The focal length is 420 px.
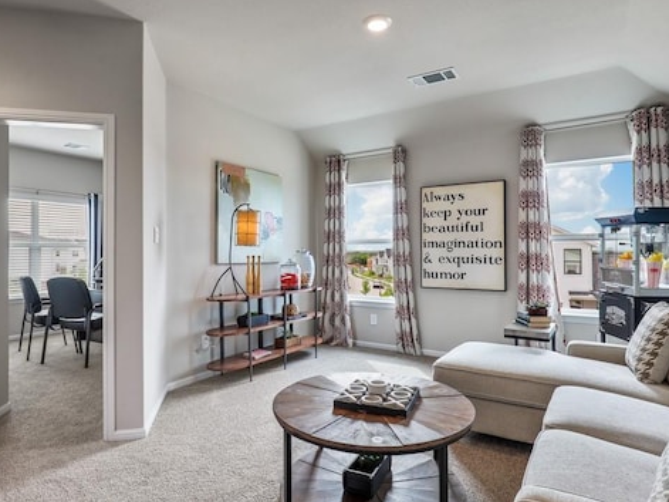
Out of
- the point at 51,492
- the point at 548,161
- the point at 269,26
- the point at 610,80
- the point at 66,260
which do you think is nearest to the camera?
the point at 51,492

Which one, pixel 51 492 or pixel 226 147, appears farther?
pixel 226 147

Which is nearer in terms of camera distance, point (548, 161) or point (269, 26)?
point (269, 26)

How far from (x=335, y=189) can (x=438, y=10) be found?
2.81 metres

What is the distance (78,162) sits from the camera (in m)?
6.30

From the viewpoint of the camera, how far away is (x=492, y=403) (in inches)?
101

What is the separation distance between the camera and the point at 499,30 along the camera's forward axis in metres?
2.79

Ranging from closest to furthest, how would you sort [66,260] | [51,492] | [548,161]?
[51,492], [548,161], [66,260]

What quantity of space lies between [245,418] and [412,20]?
2866 millimetres

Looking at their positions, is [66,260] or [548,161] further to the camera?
[66,260]

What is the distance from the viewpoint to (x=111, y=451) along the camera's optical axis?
96.5 inches

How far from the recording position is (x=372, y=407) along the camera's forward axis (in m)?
1.83

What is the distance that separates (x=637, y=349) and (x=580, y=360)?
0.34 m

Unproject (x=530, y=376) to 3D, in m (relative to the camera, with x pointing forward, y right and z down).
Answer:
(2.46, 1.12, 0.72)

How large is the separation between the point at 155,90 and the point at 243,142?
1344mm

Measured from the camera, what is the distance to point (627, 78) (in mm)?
3399

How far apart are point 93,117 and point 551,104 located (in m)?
3.69

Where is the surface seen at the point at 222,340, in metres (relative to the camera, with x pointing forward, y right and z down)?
(3.86, -1.03, 0.82)

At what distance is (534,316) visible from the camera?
3294 mm

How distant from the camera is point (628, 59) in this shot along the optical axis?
10.3 ft

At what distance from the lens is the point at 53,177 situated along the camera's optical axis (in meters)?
6.02

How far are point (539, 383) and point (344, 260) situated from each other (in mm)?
3015

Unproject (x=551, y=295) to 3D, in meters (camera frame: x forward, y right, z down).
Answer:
(4.05, 2.03, 0.41)
